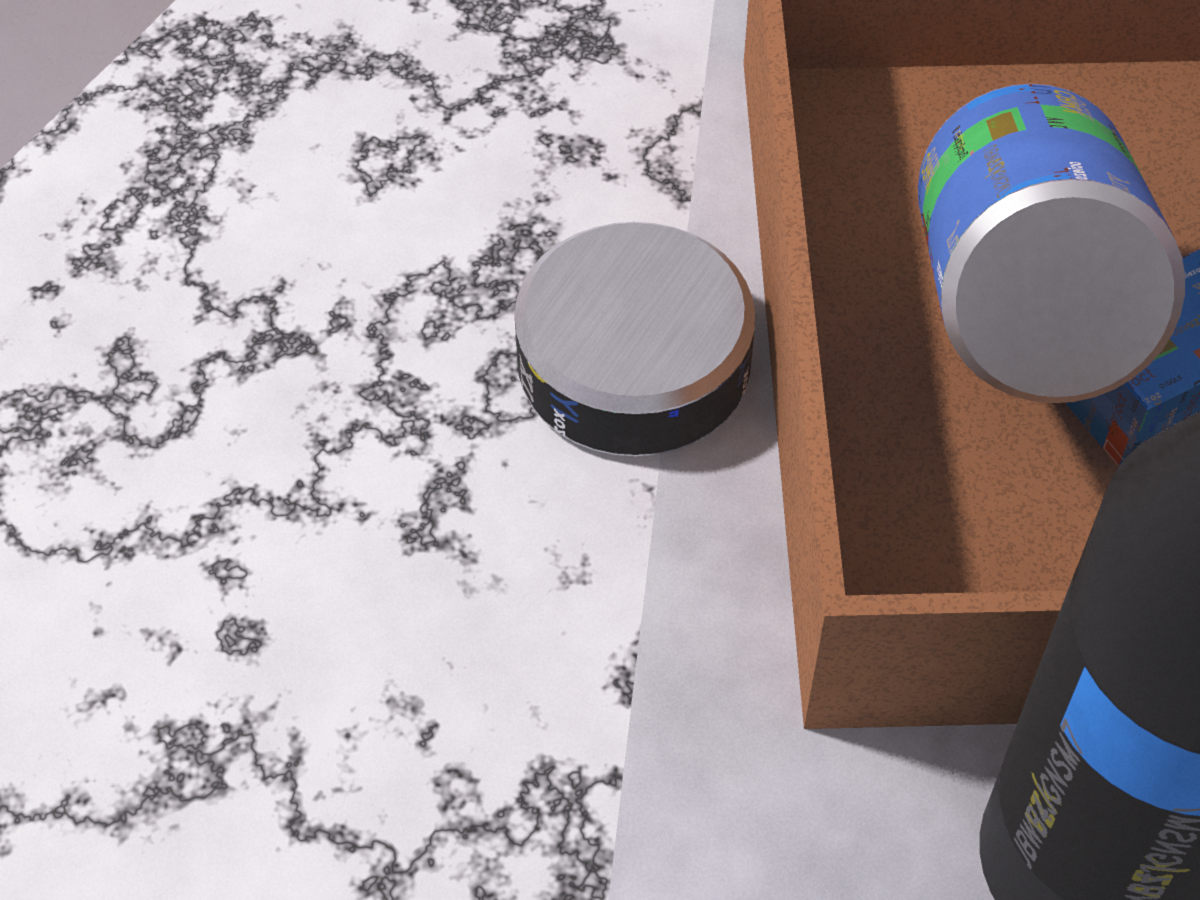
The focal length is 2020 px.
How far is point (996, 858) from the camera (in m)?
0.610
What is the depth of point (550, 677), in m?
0.667
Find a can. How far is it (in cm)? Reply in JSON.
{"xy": [1047, 246], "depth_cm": 61.0}
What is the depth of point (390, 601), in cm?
68.3
